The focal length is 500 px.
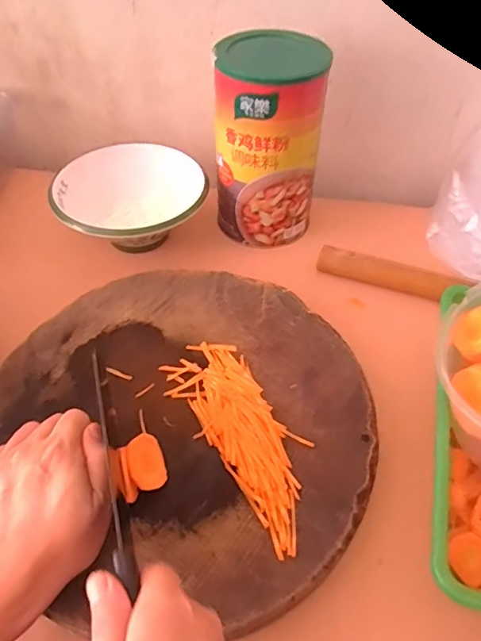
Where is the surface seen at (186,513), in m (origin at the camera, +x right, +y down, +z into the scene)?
(-0.043, 0.154, 0.396)

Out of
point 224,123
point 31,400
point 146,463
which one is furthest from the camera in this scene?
point 224,123

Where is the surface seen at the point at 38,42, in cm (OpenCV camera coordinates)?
(-26.9, -37.1, 66.3)

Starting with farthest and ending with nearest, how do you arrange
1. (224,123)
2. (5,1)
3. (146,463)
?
(5,1)
(224,123)
(146,463)

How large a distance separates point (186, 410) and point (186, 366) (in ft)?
0.16

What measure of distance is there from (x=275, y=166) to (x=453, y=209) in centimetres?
23.1

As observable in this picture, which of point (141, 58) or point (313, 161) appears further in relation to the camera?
point (141, 58)

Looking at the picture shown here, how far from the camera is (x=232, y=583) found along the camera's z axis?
1.189 ft

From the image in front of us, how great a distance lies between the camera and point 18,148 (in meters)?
0.76

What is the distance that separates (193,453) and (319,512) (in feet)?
0.38

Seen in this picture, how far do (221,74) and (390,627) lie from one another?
1.794 feet

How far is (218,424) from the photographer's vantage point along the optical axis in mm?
435

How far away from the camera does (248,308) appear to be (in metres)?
0.54

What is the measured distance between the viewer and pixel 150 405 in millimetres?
457

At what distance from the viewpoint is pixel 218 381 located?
464 millimetres

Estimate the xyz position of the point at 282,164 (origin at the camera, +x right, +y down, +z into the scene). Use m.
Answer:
(0.048, -0.177, 0.566)

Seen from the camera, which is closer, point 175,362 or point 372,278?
point 175,362

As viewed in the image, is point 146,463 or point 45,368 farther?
point 45,368

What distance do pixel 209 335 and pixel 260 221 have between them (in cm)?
18.9

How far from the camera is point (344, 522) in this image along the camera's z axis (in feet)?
1.29

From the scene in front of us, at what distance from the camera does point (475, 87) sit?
0.64m

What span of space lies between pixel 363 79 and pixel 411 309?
309 millimetres

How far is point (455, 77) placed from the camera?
2.077 ft
